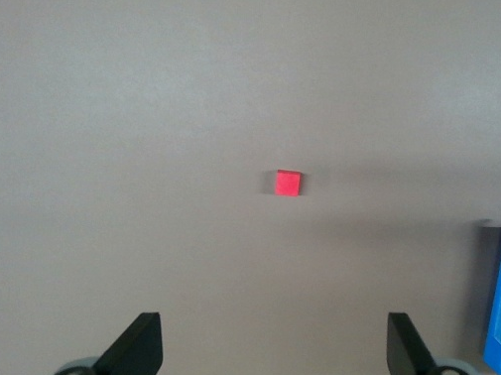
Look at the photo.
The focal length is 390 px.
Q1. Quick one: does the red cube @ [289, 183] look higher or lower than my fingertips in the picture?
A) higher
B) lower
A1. A

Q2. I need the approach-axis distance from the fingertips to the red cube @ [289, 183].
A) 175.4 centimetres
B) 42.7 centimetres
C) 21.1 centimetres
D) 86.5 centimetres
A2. B

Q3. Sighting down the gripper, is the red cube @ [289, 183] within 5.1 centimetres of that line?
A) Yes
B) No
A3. A

